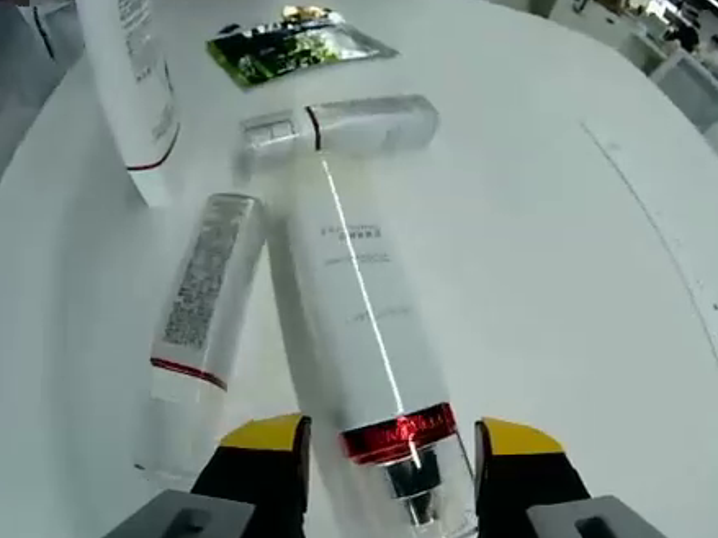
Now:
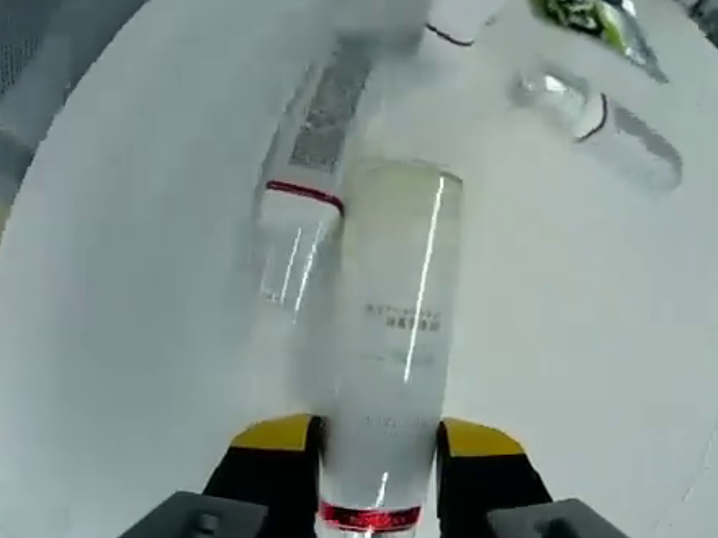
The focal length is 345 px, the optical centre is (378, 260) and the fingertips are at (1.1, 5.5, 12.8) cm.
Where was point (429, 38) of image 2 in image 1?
[137, 178]
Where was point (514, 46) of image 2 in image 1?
[218, 130]
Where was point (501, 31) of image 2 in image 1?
[200, 126]
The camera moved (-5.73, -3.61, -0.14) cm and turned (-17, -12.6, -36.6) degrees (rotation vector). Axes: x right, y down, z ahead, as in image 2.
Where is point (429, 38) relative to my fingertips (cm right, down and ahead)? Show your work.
In image 1: (137, 178)
Lens distortion: too large to triangulate
Depth by eye ≈ 13.4 cm
Right of the camera ≈ 2.3 cm
Down from the camera ≈ -10.2 cm
From the fingertips = (right, down, depth) − fingertips = (2.3, -10.2, 13.4) − (1.1, 5.5, 12.8) = (1.2, -15.7, 0.6) cm
Between the fingers? no
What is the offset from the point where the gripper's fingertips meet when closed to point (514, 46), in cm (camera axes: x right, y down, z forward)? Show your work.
In image 1: (218, 130)
Lens distortion: too large to triangulate
Depth by eye ≈ 17.3 cm
Right of the camera ≈ 8.4 cm
Down from the camera ≈ -13.3 cm
From the fingertips = (right, down, depth) − fingertips = (8.4, -13.3, 17.3) − (1.1, 5.5, 12.8) = (7.3, -18.8, 4.5) cm
Between the fingers? no
